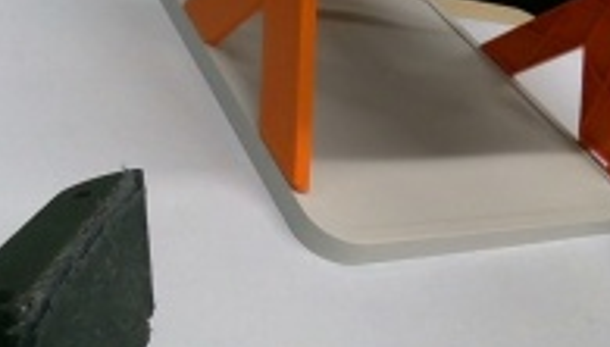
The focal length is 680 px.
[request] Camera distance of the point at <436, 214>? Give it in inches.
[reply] 12.4 inches or so.
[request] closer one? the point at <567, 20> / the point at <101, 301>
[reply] Closer: the point at <101, 301>
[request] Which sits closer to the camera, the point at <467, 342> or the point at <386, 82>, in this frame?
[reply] The nearer one is the point at <467, 342>.
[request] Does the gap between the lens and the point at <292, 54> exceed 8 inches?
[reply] Yes.
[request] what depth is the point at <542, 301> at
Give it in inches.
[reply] Close to 12.1 inches.
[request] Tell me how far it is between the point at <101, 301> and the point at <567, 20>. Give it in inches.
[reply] My estimate is 16.8 inches.
